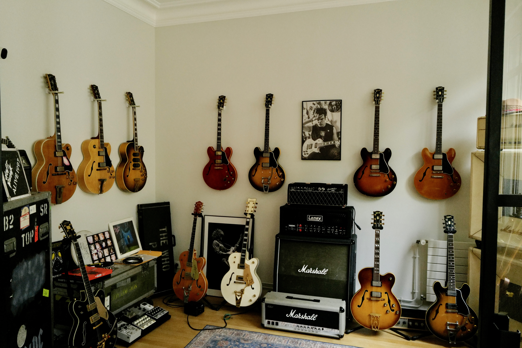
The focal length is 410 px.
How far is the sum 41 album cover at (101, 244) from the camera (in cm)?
391.7
